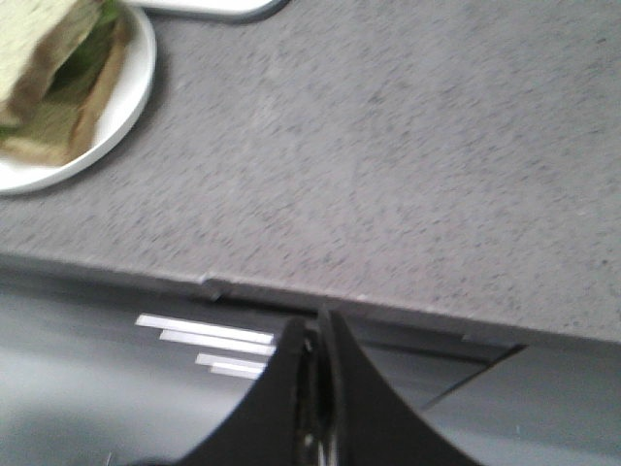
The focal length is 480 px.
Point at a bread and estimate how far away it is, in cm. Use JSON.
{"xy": [59, 131], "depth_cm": 31.8}
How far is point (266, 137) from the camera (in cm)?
33.2
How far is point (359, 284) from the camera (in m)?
0.282
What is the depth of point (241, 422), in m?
0.071
